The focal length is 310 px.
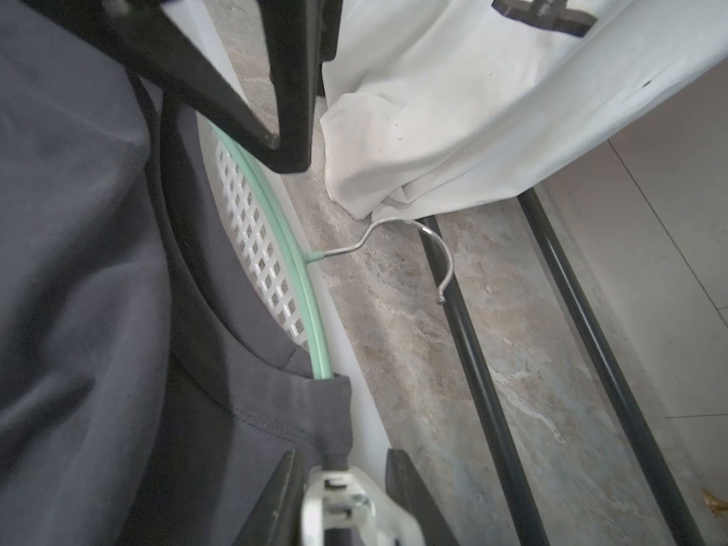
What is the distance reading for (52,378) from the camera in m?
0.09

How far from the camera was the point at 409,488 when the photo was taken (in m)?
0.07

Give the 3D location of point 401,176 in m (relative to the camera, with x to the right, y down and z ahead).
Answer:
(0.033, -0.081, 0.288)

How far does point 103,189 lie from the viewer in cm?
11.5

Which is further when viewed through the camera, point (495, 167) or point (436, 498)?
point (495, 167)

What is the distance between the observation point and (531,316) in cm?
35.1

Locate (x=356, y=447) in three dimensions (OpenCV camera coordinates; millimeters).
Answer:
(-3, 63, 114)

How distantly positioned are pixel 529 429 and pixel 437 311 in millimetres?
129

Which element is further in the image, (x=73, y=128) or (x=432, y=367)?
(x=432, y=367)

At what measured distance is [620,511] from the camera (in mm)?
285

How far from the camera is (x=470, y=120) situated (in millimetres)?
248

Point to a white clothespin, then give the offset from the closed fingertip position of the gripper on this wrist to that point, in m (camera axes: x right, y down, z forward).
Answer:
(345, 501), offset (0.001, -0.004, -0.020)

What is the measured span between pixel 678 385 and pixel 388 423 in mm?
352

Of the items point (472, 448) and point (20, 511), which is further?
point (472, 448)

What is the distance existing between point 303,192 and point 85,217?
0.694 feet

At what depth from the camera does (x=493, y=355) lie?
30.9cm

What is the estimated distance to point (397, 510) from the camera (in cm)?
7.1

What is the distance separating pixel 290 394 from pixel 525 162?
0.846 ft
